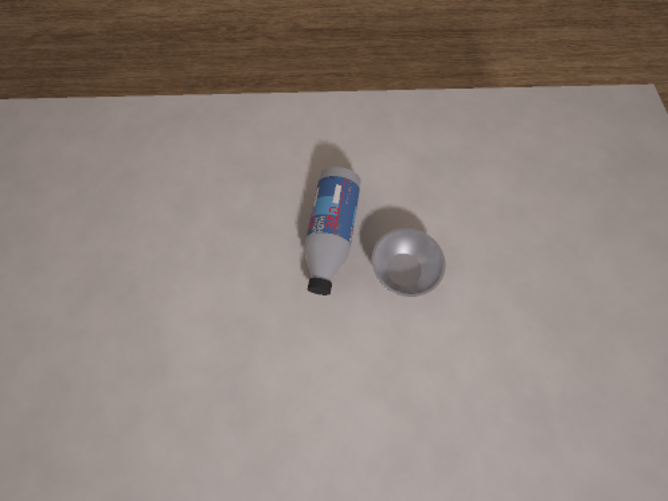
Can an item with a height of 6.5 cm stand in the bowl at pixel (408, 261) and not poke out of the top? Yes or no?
No
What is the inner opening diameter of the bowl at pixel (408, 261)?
~8.7 cm
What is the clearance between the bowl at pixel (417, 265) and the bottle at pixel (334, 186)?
~3.0 cm
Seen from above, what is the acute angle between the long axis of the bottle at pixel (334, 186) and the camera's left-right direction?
~80 degrees
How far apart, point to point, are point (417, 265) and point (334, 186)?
~15.6 cm
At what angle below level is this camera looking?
~68 degrees
